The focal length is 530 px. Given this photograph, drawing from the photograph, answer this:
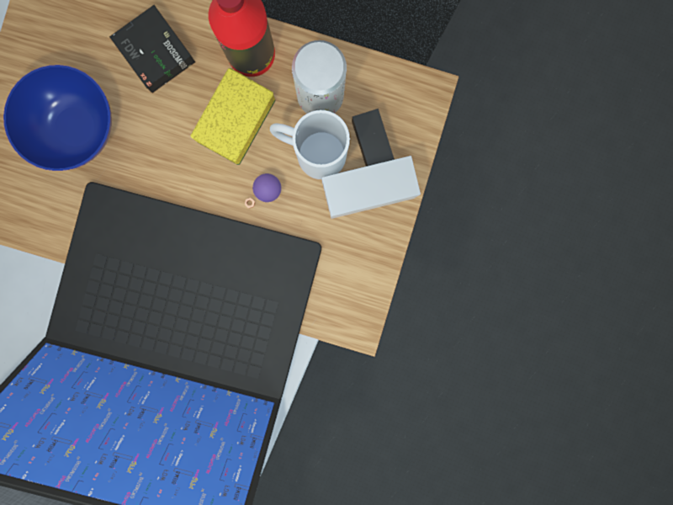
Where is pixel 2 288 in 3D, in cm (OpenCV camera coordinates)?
(-47.3, 5.1, 75.8)

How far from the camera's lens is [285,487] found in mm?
1563

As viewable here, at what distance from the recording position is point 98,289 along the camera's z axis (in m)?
0.746

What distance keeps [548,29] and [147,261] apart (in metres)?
1.385

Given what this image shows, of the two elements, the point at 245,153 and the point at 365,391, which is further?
the point at 365,391

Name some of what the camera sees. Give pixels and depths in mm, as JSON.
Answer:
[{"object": "box", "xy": [152, 49], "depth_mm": 731}, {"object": "can", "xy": [319, 77], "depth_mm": 641}, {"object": "sponge", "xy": [233, 116], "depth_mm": 725}, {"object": "laptop", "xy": [157, 358], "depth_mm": 748}]

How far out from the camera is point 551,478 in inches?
62.06

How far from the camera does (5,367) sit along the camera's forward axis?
75.8 cm

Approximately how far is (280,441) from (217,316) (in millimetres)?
936

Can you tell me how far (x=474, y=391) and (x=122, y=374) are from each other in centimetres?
112.3

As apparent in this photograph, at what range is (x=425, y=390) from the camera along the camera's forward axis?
1.569 meters

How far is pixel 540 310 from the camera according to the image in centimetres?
157.5

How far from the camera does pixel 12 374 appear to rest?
68.1 centimetres

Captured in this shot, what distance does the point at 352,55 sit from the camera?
0.764m

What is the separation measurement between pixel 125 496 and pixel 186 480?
0.216ft

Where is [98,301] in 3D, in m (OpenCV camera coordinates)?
(-0.333, 0.069, 0.746)

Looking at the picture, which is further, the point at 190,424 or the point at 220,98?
the point at 220,98
